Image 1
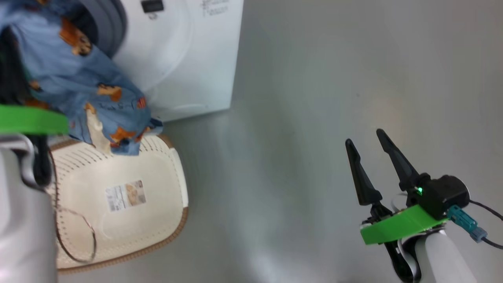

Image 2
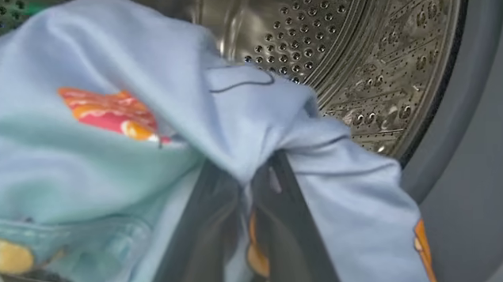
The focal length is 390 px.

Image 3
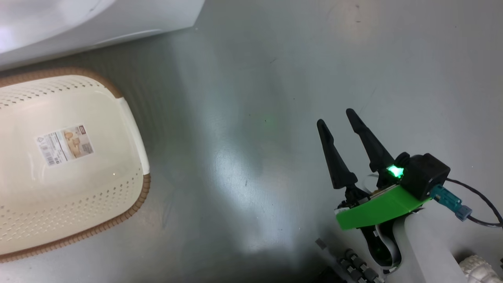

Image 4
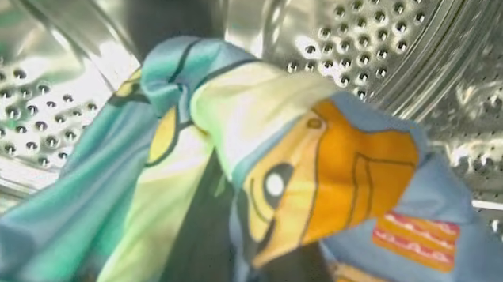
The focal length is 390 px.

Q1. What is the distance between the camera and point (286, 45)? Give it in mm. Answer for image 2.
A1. Around 462 mm

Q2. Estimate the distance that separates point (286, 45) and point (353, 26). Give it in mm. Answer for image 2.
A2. Around 84 mm

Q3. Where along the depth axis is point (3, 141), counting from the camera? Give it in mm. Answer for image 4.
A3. Around 319 mm

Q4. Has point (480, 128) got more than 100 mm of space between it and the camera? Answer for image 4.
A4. Yes

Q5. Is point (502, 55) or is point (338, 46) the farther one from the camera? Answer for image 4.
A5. Point (338, 46)

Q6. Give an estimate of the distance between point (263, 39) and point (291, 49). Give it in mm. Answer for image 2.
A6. Around 36 mm

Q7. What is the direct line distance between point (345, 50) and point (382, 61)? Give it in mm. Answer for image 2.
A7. Around 82 mm

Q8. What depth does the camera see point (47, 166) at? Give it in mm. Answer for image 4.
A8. Around 336 mm

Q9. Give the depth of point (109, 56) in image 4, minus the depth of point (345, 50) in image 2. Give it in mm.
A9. -179 mm

